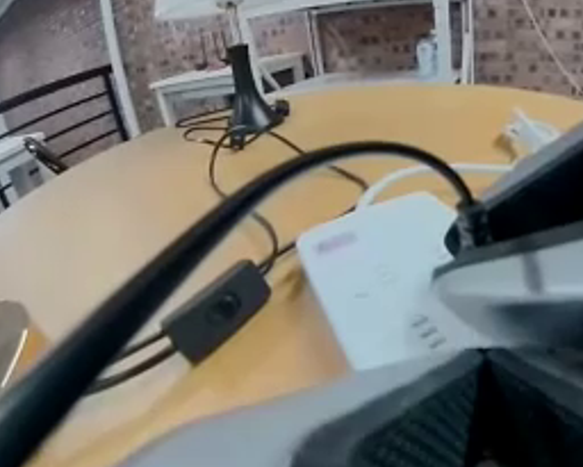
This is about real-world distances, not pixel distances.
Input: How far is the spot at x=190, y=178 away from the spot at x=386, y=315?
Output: Approximately 33.2 cm.
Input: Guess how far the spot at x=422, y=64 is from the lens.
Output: Approximately 127.6 cm.
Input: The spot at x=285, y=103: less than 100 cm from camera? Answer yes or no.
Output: Yes.
